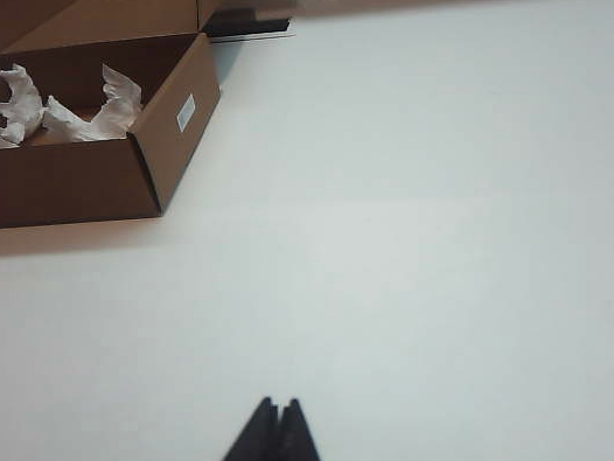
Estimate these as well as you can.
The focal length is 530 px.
Query: point (441,243) or point (346,44) nearer to camera
Result: point (441,243)
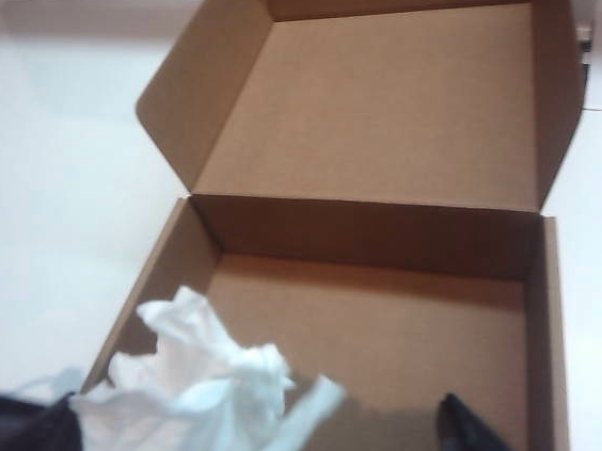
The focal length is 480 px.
Query: point (105,9) or point (40,386) nearer to camera
Result: point (40,386)
